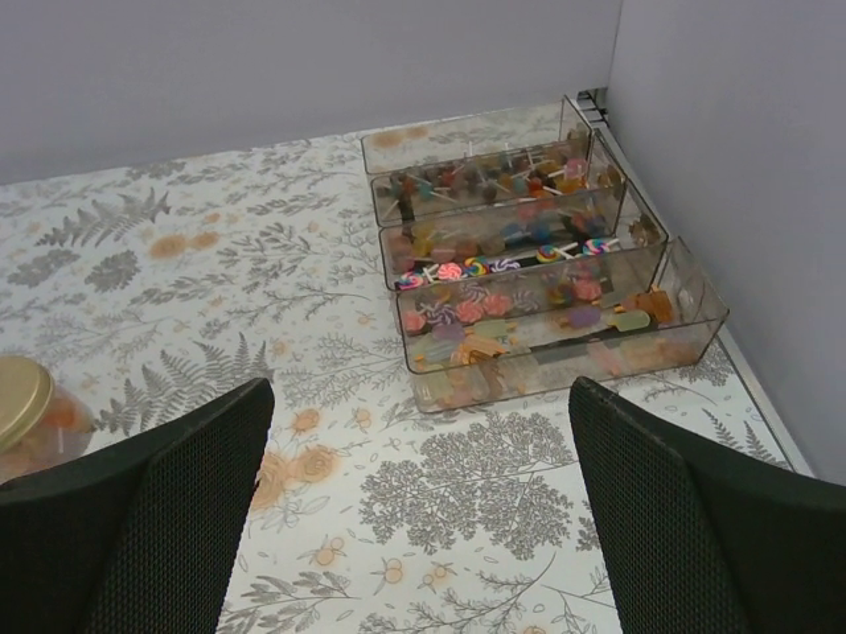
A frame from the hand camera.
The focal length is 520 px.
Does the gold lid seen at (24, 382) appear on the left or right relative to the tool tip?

Left.

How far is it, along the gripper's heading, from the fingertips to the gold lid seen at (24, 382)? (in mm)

125 mm.

